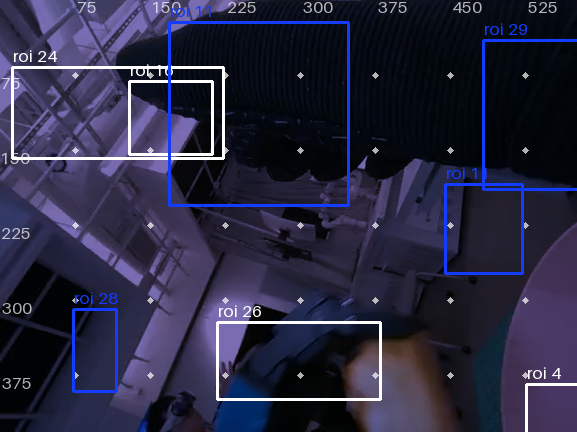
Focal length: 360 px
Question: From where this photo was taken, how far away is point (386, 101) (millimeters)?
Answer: around 86 millimeters

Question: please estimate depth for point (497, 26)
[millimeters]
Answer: around 73 millimeters

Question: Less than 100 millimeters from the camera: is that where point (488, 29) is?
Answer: yep

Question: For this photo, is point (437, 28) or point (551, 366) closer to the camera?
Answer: point (437, 28)

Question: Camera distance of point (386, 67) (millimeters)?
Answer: around 84 millimeters

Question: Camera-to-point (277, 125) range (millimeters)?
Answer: around 98 millimeters

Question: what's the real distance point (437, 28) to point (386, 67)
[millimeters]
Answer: around 13 millimeters

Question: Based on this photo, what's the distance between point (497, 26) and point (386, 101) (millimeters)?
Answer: around 26 millimeters

